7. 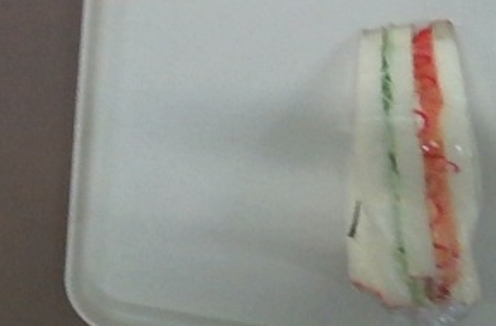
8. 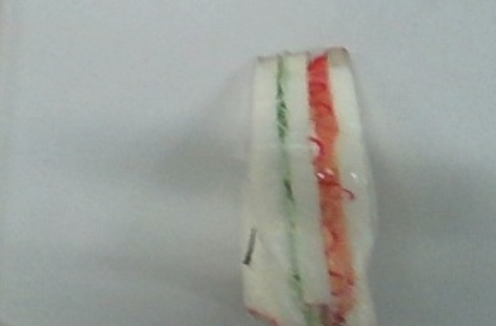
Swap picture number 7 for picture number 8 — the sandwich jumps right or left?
Left.
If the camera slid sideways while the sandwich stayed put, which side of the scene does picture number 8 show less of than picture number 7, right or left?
Left.
